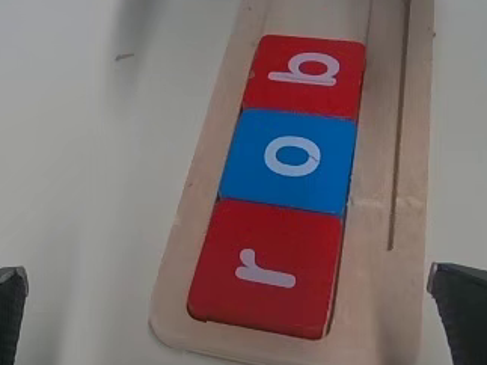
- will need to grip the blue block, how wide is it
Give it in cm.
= 2.8
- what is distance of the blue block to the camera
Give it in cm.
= 13.8
